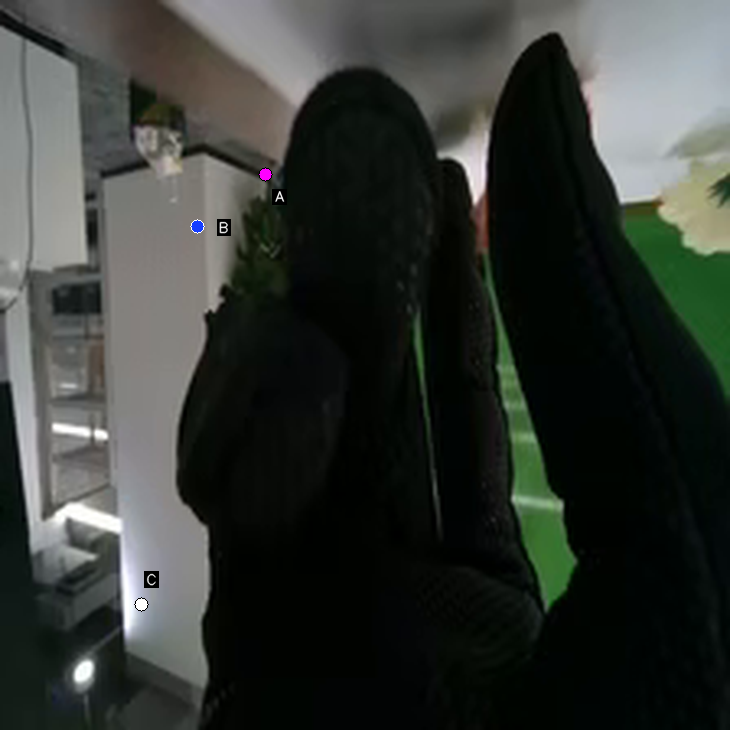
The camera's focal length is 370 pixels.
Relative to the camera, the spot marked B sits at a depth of 2.63 m.
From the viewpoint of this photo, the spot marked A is 2.92 m away.
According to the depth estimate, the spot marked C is 2.98 m from the camera.
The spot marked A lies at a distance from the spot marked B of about 0.58 m.
